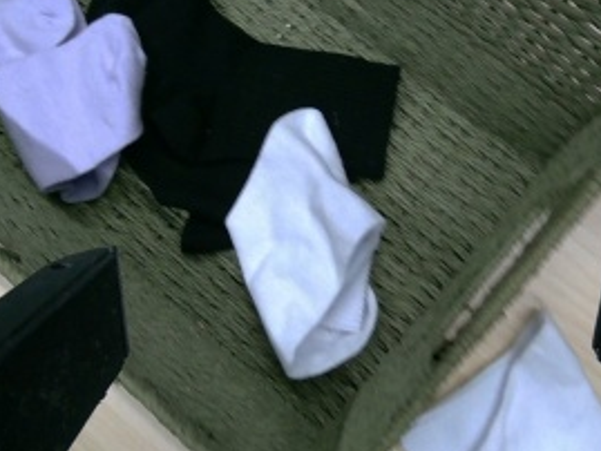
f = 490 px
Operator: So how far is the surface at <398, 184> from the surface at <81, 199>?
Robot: Around 0.20 meters, point to point.
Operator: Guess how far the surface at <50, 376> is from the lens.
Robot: 0.07 meters or so.
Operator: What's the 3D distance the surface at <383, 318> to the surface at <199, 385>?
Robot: Best guess: 0.12 meters.
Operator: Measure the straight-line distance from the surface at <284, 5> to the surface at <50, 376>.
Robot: Around 0.30 meters, point to point.
